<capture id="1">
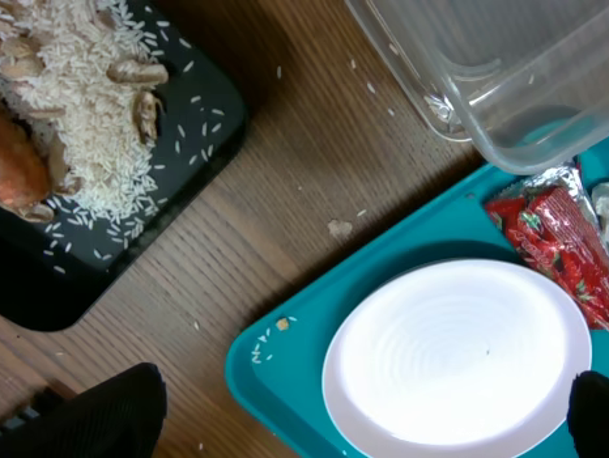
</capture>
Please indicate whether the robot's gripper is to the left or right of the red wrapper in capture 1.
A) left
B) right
A
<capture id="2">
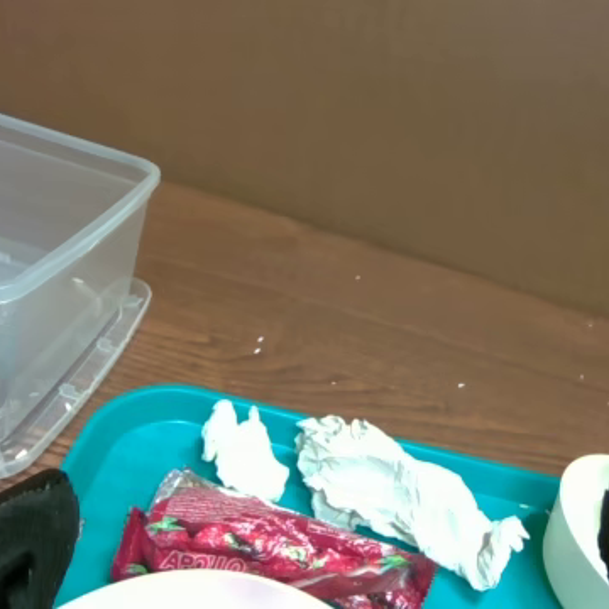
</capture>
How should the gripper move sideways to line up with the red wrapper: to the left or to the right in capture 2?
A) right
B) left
B
